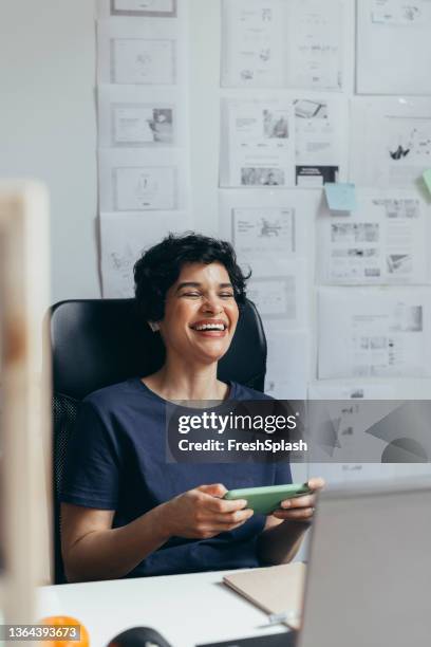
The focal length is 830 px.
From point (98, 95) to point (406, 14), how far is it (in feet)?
2.86

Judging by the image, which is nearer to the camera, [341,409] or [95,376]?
[95,376]

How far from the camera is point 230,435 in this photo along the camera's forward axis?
175 cm

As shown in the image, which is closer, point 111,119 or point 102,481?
point 102,481

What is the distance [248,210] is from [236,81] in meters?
0.33

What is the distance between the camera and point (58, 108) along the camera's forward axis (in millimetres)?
2047

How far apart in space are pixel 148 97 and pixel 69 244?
42 centimetres

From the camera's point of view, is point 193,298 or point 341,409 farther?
point 341,409

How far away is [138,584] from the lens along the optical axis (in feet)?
4.21

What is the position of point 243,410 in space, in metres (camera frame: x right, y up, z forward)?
(0.06, -0.19, 1.78)

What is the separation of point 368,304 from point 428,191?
1.16 ft

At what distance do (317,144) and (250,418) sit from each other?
822mm

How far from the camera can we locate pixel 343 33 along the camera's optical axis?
87.0 inches

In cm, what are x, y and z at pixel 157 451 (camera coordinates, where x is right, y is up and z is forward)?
(-11, -25, 162)

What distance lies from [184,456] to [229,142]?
89 centimetres

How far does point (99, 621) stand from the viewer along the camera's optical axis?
113cm

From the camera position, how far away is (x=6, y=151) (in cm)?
203

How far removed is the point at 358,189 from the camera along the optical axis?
224 centimetres

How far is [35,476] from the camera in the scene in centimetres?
41

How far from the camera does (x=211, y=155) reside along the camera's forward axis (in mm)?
2146

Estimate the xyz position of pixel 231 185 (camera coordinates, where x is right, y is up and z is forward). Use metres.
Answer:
(0.04, 0.36, 2.16)
